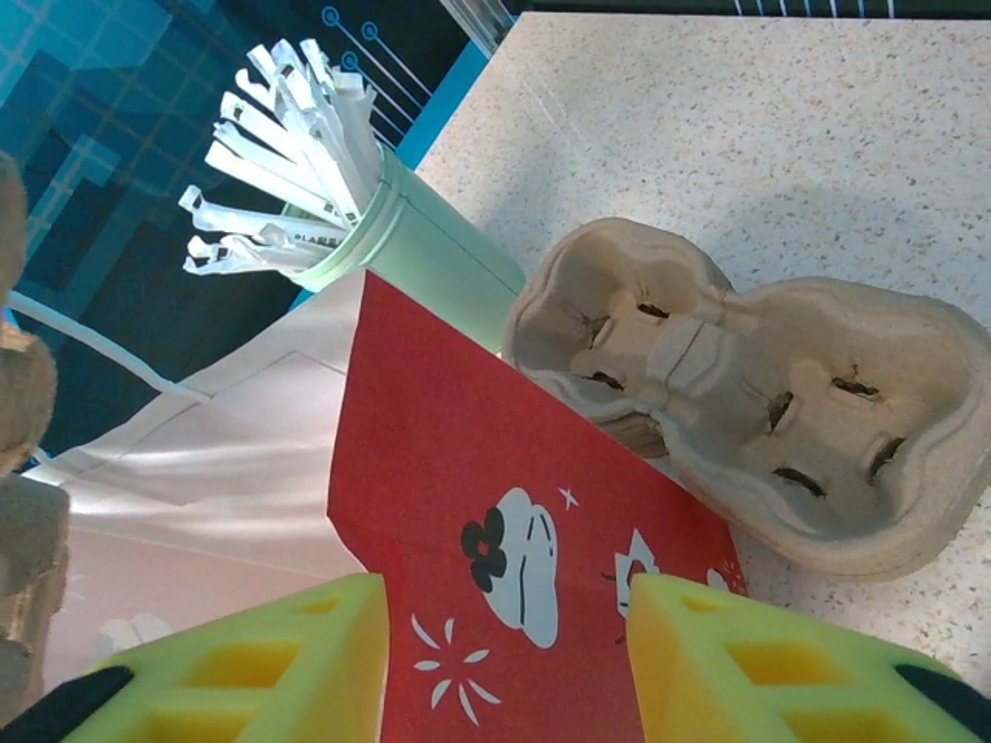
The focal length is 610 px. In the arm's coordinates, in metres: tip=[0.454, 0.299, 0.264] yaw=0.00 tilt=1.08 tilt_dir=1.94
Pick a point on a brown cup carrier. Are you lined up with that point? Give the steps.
Brown cup carrier: pixel (816, 409)
Going straight down, the gripper lands at: (813, 673)
Error right in the image ≈ 0.035 m
Error up in the image ≈ 0.100 m
Image right, in the arm's axes = (cos(yaw), sin(yaw)) = (cos(0.00), sin(0.00)) = (1.000, 0.000)
Image up, in the arm's axes = (-sin(yaw), cos(yaw)) = (0.000, 1.000)
Move = error right × image right + error up × image up = 0.035 × (1.000, 0.000) + 0.100 × (0.000, 1.000) = (0.035, 0.100) m
Target = tip + move = (0.454, 0.299) + (0.035, 0.100) = (0.489, 0.399) m
Distance to move = √(0.035² + 0.100²) = 0.106 m
Lined up (within 0.02 m)? 0.106 ≥ 0.02, so no
